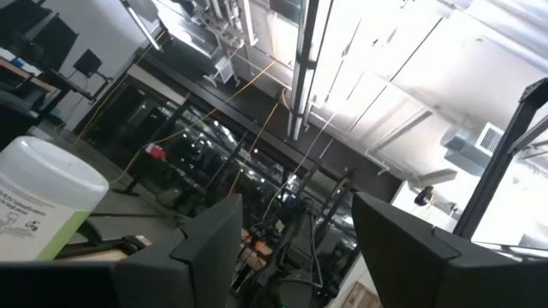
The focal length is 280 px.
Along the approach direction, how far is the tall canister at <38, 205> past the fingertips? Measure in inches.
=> 5.8 inches
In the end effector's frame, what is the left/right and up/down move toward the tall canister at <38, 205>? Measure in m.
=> 0.251 meters to the left; 0.086 meters down
